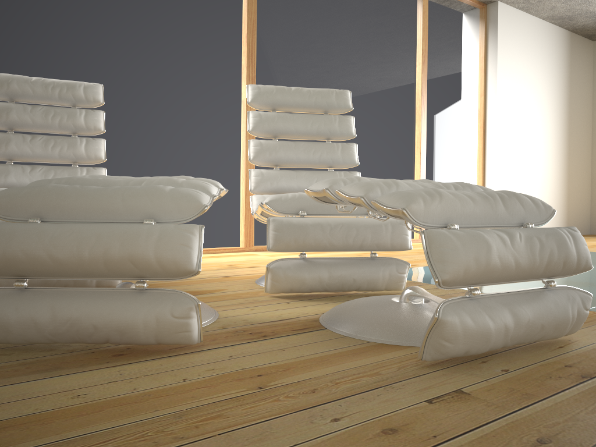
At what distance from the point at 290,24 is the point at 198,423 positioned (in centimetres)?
355

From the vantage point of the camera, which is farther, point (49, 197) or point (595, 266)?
point (595, 266)

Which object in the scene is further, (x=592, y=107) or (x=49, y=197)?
(x=592, y=107)

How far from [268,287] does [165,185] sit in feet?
2.11

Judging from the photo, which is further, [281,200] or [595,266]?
[595,266]

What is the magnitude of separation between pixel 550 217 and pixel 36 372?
133 centimetres

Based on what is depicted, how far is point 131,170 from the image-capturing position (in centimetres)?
321

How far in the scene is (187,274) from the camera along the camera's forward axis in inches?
47.2

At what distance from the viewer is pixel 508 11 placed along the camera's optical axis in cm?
540

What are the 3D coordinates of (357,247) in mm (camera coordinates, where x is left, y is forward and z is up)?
(-221, 1933, -146)

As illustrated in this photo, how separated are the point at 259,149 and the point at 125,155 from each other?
111 cm

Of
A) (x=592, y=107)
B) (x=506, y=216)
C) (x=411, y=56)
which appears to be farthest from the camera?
(x=592, y=107)

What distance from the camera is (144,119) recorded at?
3.26 meters

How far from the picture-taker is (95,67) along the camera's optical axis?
3.07 meters

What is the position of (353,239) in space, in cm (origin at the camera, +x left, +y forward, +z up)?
(-21, 192, -12)

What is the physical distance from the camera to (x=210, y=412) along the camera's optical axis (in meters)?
0.87

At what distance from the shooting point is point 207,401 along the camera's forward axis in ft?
3.01

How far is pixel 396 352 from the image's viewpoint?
48.7 inches

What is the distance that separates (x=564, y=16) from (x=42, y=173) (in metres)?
5.63

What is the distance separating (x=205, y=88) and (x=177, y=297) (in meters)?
2.54

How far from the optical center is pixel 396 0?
4606 millimetres

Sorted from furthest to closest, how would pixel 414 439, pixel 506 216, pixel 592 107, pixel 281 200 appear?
pixel 592 107 > pixel 281 200 > pixel 506 216 > pixel 414 439

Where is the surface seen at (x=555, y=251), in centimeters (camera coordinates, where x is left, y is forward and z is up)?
(-62, 125, -11)
